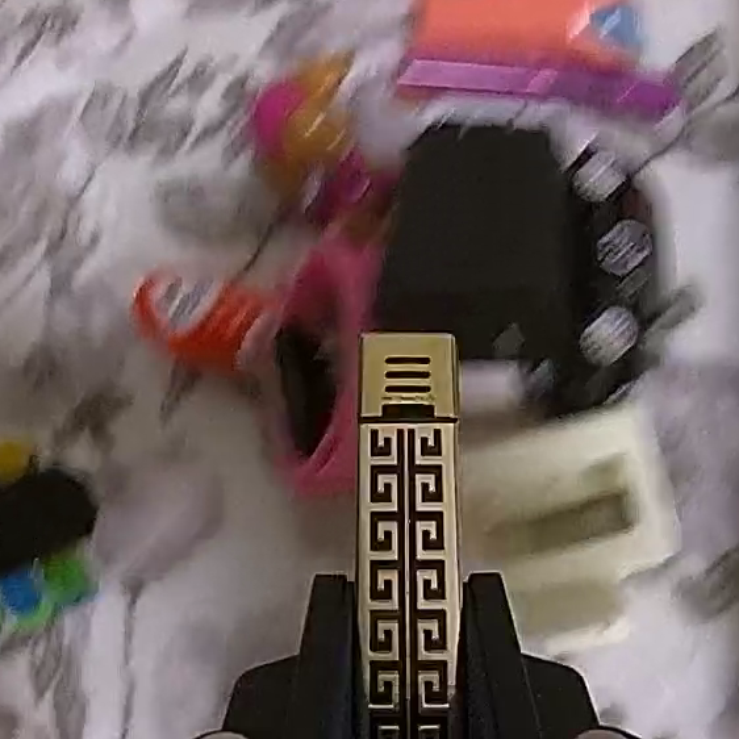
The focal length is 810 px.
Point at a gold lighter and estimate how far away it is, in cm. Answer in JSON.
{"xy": [410, 725], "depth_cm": 10.4}
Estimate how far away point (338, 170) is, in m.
0.227
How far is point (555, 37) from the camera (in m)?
0.211
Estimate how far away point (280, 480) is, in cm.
22.4
